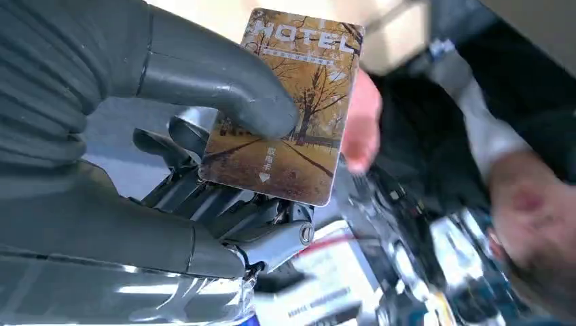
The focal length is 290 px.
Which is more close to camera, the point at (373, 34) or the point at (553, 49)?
the point at (553, 49)

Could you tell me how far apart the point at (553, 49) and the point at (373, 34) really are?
26.3 cm

